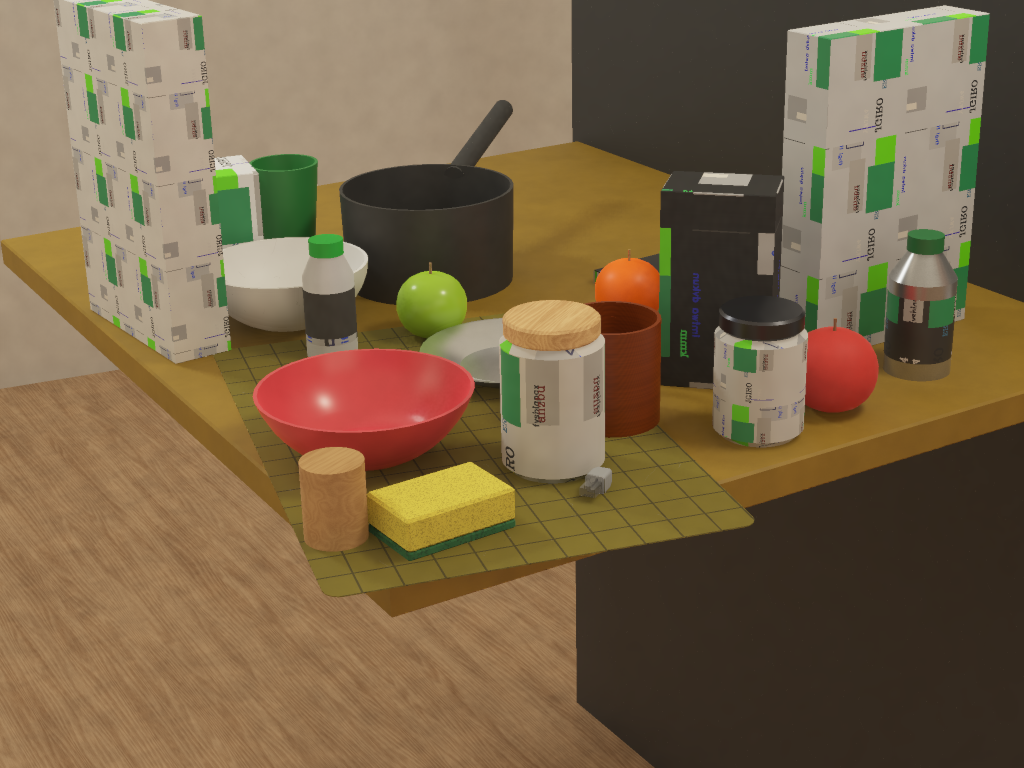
Q: So how far away from us is the bowl located at (366, 403) in this picture (cm)?
A: 136 cm
Q: For the log: distance between the bowl located at (366, 403) and the surface at (918, 22) (cm)?
A: 56 cm
Q: Looking from the camera, how much further away is the cup located at (287, 194) than the bottle located at (920, 310) (cm)?
A: 27 cm
Q: Which object, the surface at (129, 290) or the jar located at (760, 371), has more distance to the camera?
A: the surface at (129, 290)
Q: For my depth test, please say which of the surface at (349, 470) and the surface at (687, 326) is the farther object.
A: the surface at (687, 326)
